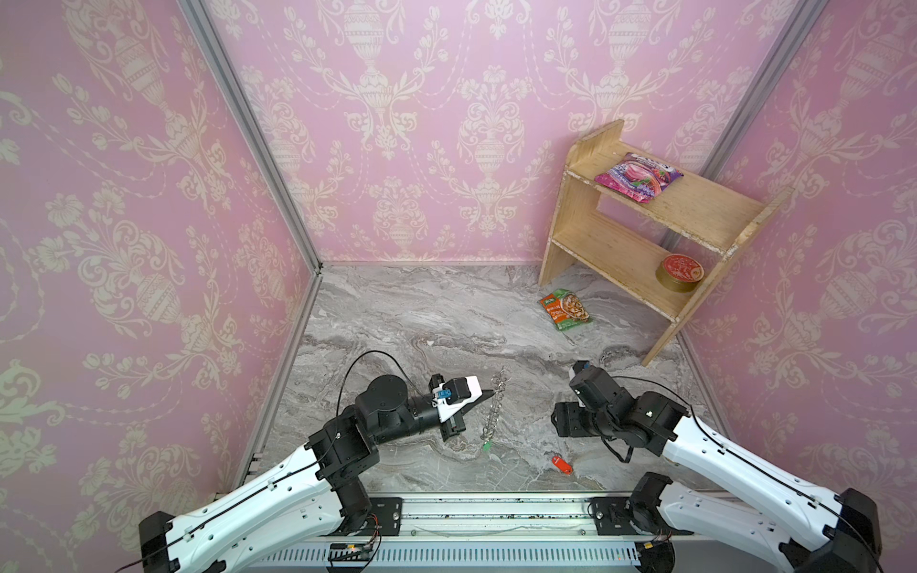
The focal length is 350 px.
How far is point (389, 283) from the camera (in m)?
1.19
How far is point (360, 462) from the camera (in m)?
0.50
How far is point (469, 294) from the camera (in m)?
1.15
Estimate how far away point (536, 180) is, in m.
1.02
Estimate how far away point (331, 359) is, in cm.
99.7
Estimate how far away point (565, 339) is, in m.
1.04
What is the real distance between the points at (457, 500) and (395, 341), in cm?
45.0
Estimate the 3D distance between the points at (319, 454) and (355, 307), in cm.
66.8
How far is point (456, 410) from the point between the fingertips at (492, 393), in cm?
11.0
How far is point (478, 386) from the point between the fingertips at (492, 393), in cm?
11.2
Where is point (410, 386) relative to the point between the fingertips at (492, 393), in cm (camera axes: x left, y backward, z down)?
12.4, 12.0, -4.2
